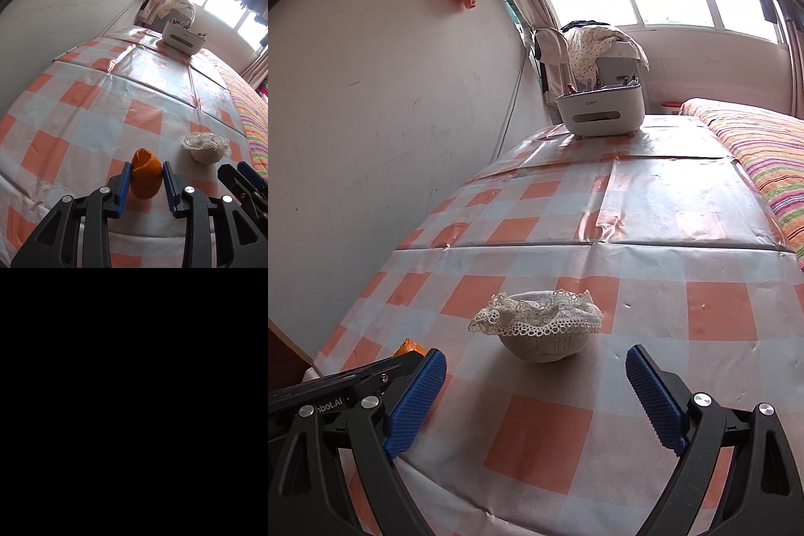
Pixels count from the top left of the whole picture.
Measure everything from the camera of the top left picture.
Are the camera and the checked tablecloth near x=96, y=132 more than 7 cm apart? Yes
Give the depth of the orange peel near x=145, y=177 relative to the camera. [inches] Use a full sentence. In camera coordinates, the orange peel near x=145, y=177 has a depth of 4.2 in.
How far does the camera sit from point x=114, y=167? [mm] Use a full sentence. Point x=114, y=167 lies at roughly 145 mm from the camera.
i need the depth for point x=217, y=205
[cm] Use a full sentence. Relative to the camera, point x=217, y=205 sits at a depth of 6.0 cm.
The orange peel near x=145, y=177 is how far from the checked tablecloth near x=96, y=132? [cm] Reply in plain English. Straight-line distance, the checked tablecloth near x=96, y=132 to the orange peel near x=145, y=177: 9.0 cm.
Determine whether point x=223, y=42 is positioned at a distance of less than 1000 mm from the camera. No
